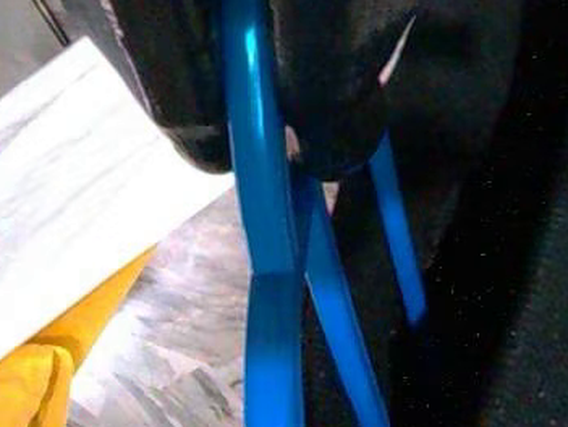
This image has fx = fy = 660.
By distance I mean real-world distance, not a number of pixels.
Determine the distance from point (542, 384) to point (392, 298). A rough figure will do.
~3 centimeters
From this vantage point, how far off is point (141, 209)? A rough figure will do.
~68 centimeters
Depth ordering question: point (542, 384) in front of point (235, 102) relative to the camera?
no
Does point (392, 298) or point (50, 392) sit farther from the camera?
point (50, 392)
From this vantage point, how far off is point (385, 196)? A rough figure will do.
~11 centimeters
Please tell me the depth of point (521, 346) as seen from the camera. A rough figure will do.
~10 centimeters
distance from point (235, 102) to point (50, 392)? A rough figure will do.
~57 centimeters
